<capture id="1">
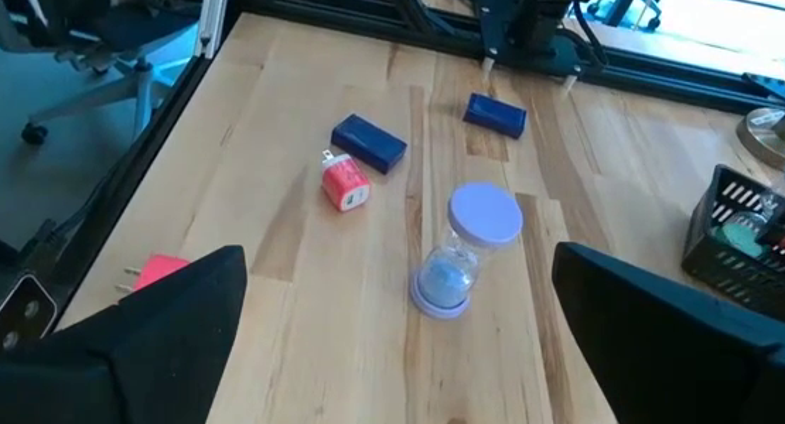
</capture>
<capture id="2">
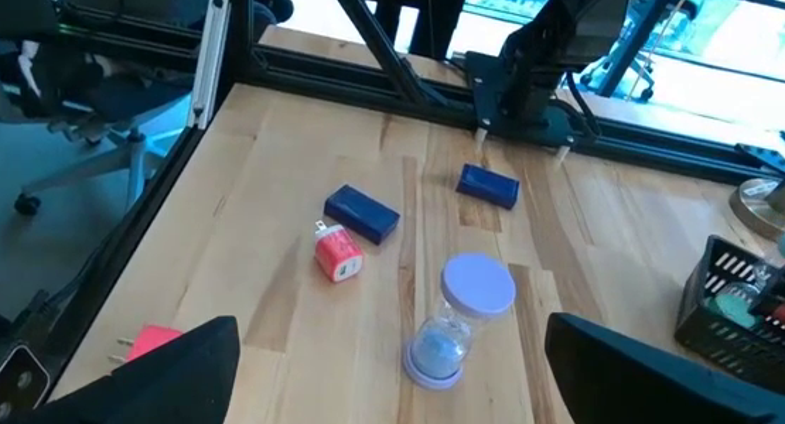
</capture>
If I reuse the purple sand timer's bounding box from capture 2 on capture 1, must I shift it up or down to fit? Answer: up
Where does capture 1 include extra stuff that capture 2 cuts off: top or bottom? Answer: bottom
